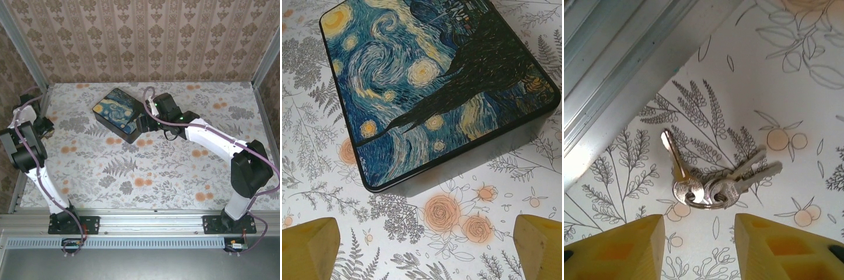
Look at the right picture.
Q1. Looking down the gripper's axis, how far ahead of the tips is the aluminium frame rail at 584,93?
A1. 4.1 cm or so.

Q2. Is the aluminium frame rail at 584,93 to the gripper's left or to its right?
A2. It's left for the aluminium frame rail at 584,93.

